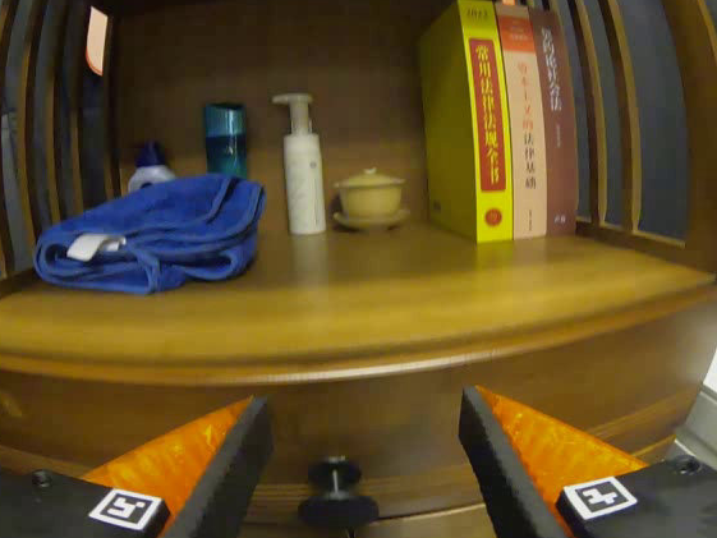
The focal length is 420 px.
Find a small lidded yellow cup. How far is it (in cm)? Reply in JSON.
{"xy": [370, 197], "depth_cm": 47.3}
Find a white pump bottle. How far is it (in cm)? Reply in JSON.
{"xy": [302, 166], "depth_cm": 50.4}
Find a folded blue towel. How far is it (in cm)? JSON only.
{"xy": [151, 235], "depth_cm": 29.0}
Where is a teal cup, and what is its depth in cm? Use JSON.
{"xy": [225, 138], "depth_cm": 48.2}
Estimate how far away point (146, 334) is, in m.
0.207
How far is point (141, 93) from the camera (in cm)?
50.1
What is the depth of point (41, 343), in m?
0.185
